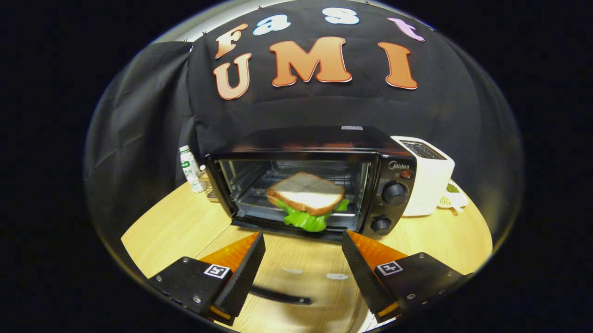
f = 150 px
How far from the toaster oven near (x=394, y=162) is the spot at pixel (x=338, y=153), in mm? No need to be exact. 68
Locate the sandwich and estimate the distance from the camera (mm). (x=306, y=199), 220 millimeters
